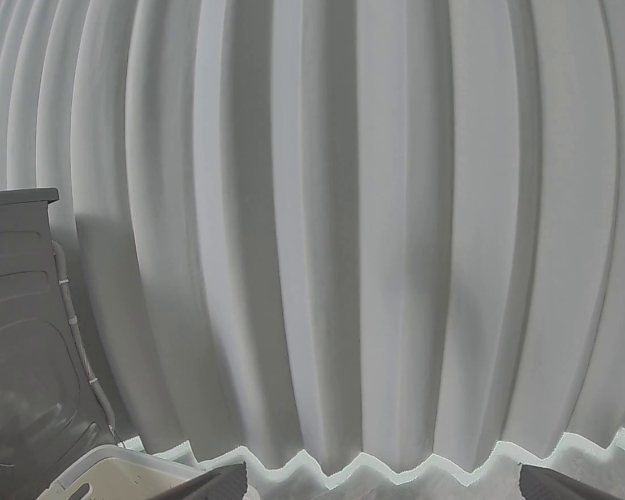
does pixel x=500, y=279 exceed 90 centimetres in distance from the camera no
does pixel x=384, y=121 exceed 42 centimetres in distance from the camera yes
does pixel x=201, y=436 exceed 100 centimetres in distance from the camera no
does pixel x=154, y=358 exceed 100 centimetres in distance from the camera no
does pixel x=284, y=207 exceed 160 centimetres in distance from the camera no
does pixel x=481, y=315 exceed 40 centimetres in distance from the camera yes
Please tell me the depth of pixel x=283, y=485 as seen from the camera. 66.9 centimetres
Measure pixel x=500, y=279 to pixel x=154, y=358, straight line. 95.1 centimetres
